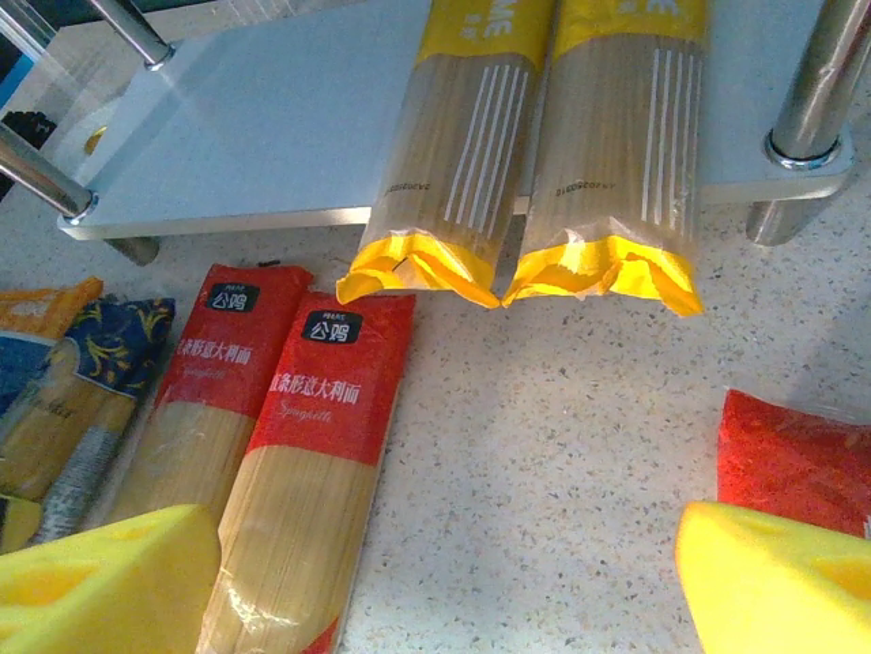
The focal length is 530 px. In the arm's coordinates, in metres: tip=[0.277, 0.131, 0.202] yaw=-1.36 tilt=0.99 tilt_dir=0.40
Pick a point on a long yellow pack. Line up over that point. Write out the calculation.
Long yellow pack: pixel (613, 224)
Going straight down, the gripper lands at: (554, 589)
Gap right in the picture ≈ 0.048 m
Gap up in the picture ≈ 0.129 m
Picture right, in the arm's axes = (cos(yaw), sin(yaw)) = (cos(-1.36), sin(-1.36)) = (0.209, -0.978)
Picture up, in the arm's axes = (-sin(yaw), cos(yaw)) = (0.978, 0.209)
Move = gap right × picture right + gap up × picture up = 0.048 × (0.209, -0.978) + 0.129 × (0.978, 0.209) = (0.136, -0.020) m
Target = tip + move = (0.277, 0.131) + (0.136, -0.020) = (0.413, 0.111) m
Length of the move = √(0.136² + (-0.020)²) = 0.137 m
Lined up before the move (within 0.02 m)? 0.137 ≥ 0.02, so no
